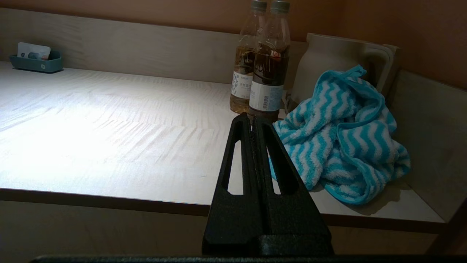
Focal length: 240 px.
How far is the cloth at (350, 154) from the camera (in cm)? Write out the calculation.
Physical size ≈ 19.2 cm
Endpoints: (314, 86), (374, 197)
Size in pixels = √((374 - 314)² + (197 - 86)²) = 126 px
Depth = focal length × physical size / size in pixels = 240 × 19.2 / 126 = 36.6 cm
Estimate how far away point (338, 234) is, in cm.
30.6
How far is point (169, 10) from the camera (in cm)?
69.7
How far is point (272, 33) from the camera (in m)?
0.428
